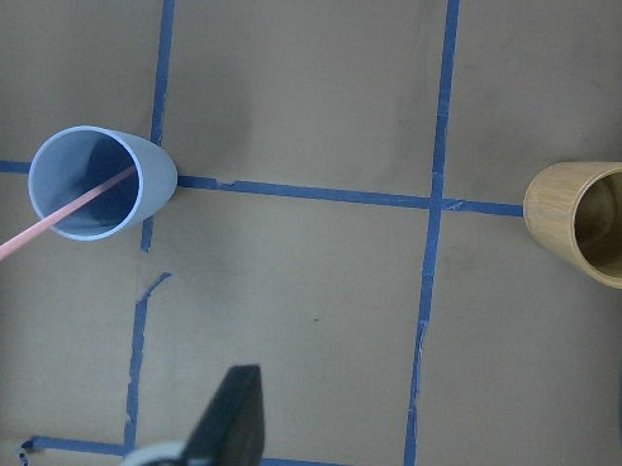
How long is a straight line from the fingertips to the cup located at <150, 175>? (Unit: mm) About 321 mm.
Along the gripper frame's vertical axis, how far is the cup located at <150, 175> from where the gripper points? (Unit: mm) 23 mm up.
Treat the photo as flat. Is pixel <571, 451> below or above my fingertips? Below.
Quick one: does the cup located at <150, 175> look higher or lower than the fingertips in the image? Higher.
